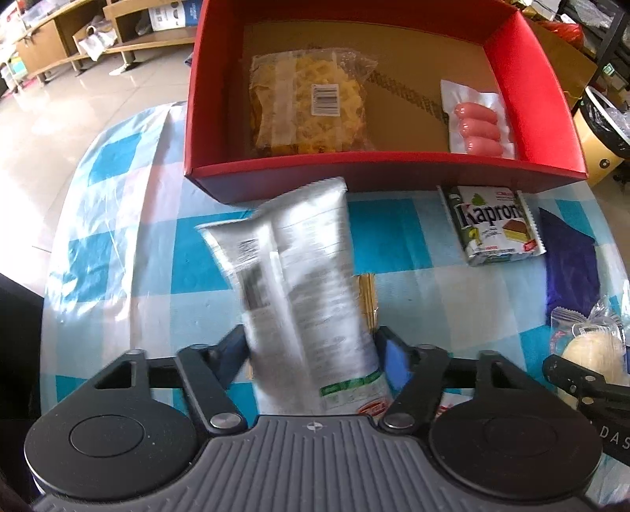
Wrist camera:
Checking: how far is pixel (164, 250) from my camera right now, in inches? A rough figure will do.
about 7 inches
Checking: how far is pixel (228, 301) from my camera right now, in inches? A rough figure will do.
about 7 inches
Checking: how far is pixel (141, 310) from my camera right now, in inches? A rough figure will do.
about 6 inches
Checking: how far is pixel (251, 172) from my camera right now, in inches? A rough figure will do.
about 5 inches
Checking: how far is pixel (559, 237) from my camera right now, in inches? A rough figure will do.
about 7 inches
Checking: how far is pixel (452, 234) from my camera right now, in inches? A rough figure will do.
about 7 inches
